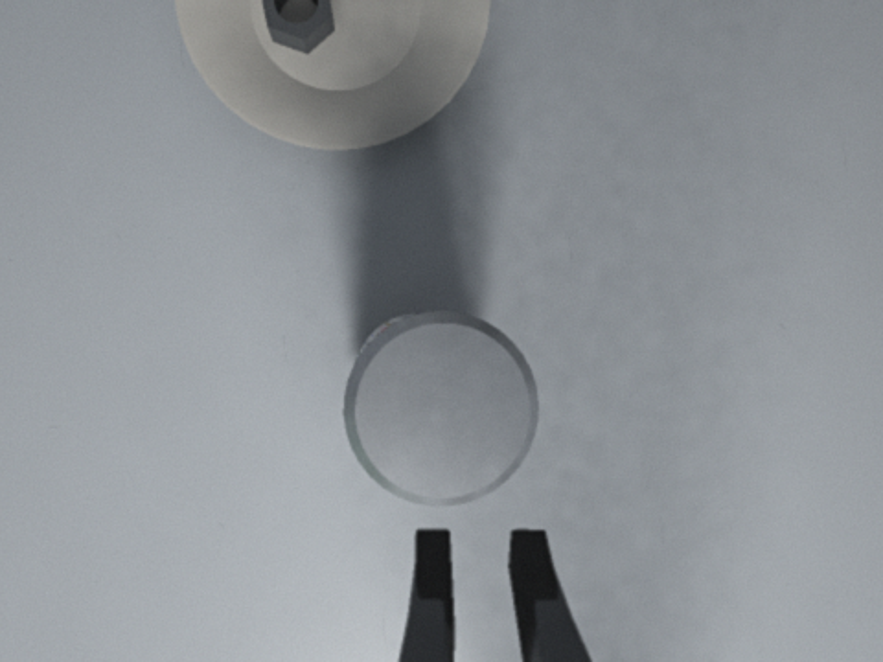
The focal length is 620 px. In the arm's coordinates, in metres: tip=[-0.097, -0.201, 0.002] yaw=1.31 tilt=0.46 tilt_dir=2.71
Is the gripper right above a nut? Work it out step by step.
Nut: pixel (298, 34)
Where the gripper would land: (434, 448)
Offset right in the picture ≈ -0.054 m
Offset up in the picture ≈ 0.180 m
Picture right, in the arm's axes = (cos(yaw), sin(yaw)) = (cos(1.31), sin(1.31)) = (0.258, 0.966)
Picture up, in the arm's axes = (-sin(yaw), cos(yaw)) = (-0.966, 0.258)
Move = offset right * picture right + offset up * picture up = -0.054 * (0.258, 0.966) + 0.180 * (-0.966, 0.258) = (-0.188, -0.006) m
New position = tip + move = (-0.097, -0.201) + (-0.188, -0.006) = (-0.285, -0.207) m
Length of the move = sqrt((-0.188)^2 + (-0.006)^2) = 0.188 m
Lined up (within 0.02 m)? 0.188 >= 0.02, so no
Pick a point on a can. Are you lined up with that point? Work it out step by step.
Can: pixel (440, 407)
Where the gripper would land: (434, 448)
Offset right in the picture ≈ 0.002 m
Offset up in the picture ≈ 0.013 m
Picture right, in the arm's axes = (cos(yaw), sin(yaw)) = (cos(1.31), sin(1.31)) = (0.258, 0.966)
Picture up, in the arm's axes = (-sin(yaw), cos(yaw)) = (-0.966, 0.258)
Move = offset right * picture right + offset up * picture up = 0.002 * (0.258, 0.966) + 0.013 * (-0.966, 0.258) = (-0.012, 0.005) m
New position = tip + move = (-0.097, -0.201) + (-0.012, 0.005) = (-0.109, -0.196) m
Length of the move = sqrt((-0.012)^2 + 0.005^2) = 0.013 m
Lined up (within 0.02 m)? 0.013 < 0.02, so yes
